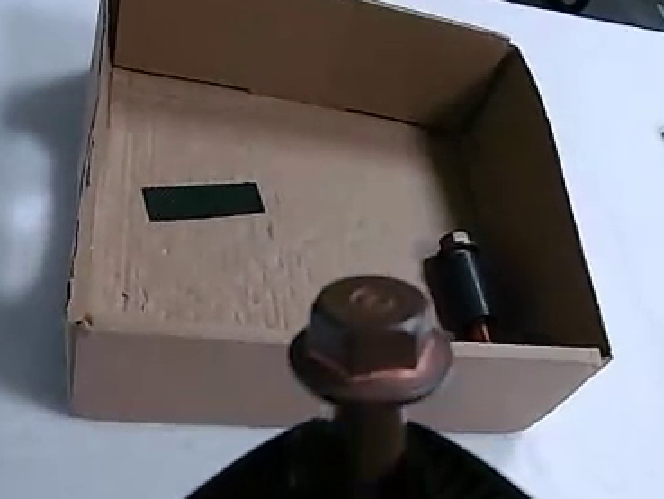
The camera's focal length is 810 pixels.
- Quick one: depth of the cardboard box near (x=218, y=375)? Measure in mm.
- 281mm
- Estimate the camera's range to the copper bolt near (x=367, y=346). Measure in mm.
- 112mm
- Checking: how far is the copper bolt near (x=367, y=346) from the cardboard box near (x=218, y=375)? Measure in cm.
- 17.7cm
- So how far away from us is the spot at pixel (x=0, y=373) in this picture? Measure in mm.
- 307mm
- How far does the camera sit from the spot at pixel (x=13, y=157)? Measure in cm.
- 37.3cm
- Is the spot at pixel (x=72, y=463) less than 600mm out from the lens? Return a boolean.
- true
